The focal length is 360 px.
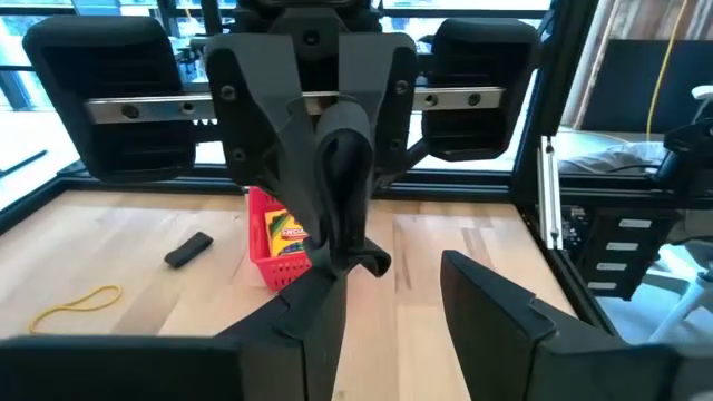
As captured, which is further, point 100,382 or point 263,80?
point 263,80

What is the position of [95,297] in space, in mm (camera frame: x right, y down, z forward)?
(-288, 102, 389)

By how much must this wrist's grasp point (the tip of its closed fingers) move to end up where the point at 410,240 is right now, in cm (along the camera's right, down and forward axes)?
(5.7, 2.9, 37.0)

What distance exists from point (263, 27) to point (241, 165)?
5.9 centimetres

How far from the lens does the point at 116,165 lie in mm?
153

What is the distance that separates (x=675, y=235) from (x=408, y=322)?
0.485 metres

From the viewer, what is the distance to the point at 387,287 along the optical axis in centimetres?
40.6

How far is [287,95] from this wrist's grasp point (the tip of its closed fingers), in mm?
65

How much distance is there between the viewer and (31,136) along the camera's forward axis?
273.1 cm

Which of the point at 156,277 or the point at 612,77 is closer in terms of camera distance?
the point at 156,277

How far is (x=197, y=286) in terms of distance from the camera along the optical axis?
1.327ft

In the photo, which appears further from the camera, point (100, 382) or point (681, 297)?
point (681, 297)

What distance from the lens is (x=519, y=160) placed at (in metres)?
0.514

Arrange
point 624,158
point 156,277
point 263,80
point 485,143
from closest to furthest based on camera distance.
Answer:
1. point 263,80
2. point 485,143
3. point 156,277
4. point 624,158

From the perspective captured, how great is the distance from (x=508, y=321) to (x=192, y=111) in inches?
5.34

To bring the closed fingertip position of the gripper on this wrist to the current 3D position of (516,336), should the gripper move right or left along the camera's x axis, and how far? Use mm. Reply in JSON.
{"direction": "right", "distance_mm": 18}

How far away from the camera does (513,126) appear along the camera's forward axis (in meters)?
0.169

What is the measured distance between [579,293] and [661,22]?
3.042 meters

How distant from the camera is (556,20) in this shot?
411 mm

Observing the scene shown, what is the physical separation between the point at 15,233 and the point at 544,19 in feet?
2.409

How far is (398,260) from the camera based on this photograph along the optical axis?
1.457 feet

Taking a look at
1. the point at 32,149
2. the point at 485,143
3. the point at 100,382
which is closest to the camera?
the point at 100,382

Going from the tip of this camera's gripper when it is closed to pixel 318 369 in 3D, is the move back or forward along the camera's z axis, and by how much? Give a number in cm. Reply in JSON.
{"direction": "back", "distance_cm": 4.2}

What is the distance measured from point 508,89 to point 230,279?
0.361m

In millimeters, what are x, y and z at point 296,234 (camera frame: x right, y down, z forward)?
(-77, 37, 443)

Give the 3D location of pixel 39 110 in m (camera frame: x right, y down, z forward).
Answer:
(-2.774, -0.808, 3.090)

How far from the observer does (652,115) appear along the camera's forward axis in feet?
8.957
